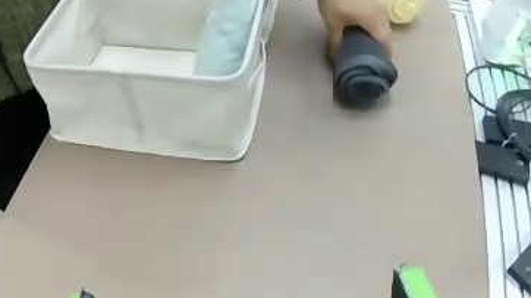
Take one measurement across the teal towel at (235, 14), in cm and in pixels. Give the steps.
Real size ≈ 5.6 cm
Opposite edges: (212, 8), (254, 20)
Size in the image = √((254 - 212)² + (20 - 8)²) = 44 px
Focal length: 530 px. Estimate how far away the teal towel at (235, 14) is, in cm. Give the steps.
Depth = focal length × real size / size in the image = 530 × 5.6 / 44 = 67.5 cm
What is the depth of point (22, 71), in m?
0.79
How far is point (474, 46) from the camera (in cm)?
101.6
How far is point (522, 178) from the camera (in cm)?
77.1
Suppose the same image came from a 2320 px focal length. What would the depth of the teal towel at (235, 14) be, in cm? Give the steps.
Depth = focal length × real size / size in the image = 2320 × 5.6 / 44 = 295.3 cm
